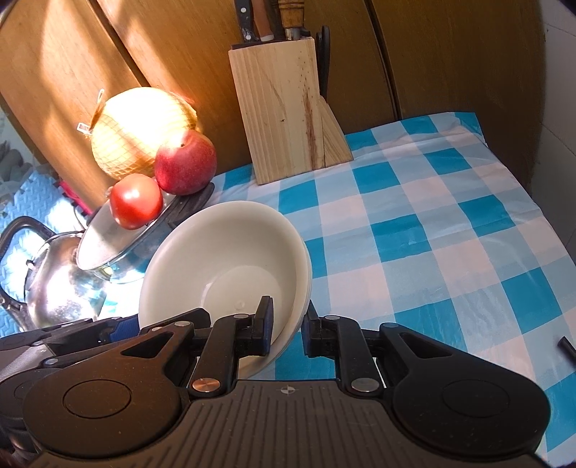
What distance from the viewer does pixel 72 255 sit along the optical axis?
1.252ft

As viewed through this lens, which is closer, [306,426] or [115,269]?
[306,426]

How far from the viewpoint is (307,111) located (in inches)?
13.25

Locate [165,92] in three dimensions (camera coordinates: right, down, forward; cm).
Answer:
(-17.7, -22.0, 31.9)

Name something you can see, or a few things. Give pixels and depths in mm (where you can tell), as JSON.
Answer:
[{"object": "steel kettle", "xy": [54, 284]}, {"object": "bowls", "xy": [223, 259], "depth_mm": 178}]

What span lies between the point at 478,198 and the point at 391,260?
0.465 ft

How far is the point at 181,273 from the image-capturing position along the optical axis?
17.0 centimetres

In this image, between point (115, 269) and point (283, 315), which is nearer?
point (283, 315)

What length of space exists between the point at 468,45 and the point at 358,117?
25.4cm

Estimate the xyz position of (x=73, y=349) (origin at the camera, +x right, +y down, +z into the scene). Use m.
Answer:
(-0.129, 0.064, 0.115)

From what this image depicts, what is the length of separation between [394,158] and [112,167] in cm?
40.6

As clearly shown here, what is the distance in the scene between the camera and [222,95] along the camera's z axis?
0.386 m

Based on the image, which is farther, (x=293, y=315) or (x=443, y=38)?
(x=443, y=38)

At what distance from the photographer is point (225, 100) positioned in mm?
393

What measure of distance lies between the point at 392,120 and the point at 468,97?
0.527 ft

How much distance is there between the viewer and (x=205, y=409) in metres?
0.047

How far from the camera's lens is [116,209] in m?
0.273

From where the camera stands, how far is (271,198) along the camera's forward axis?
394mm
